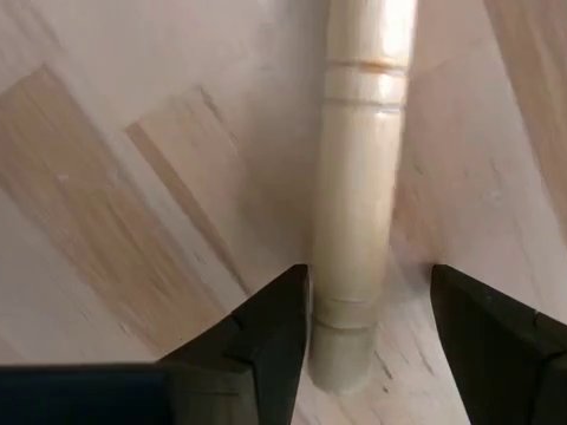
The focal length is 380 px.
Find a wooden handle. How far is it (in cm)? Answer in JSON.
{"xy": [371, 24], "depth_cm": 7.7}
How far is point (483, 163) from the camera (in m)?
0.100
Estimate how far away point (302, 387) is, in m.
0.138
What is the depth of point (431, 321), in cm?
12.2
